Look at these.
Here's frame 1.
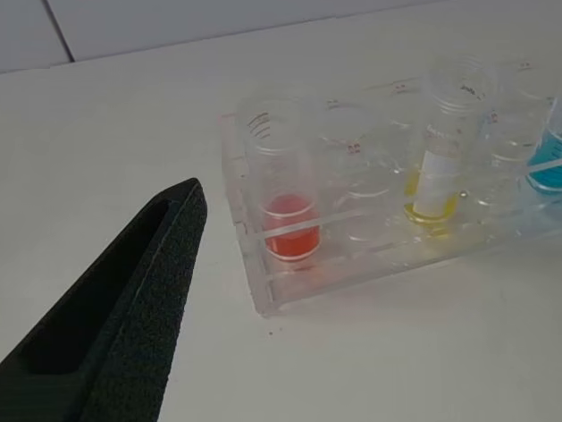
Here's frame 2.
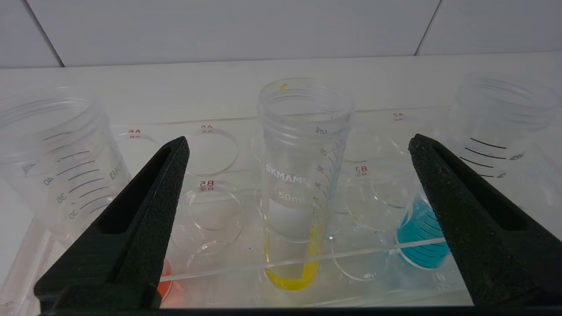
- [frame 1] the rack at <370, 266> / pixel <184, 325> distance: 10.3 cm.
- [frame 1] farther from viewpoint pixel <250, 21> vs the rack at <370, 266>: Pixel <250, 21>.
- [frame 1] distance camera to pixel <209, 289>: 32.4 cm.
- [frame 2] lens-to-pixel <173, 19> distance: 27.1 cm.
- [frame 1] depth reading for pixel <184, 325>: 31.2 cm.
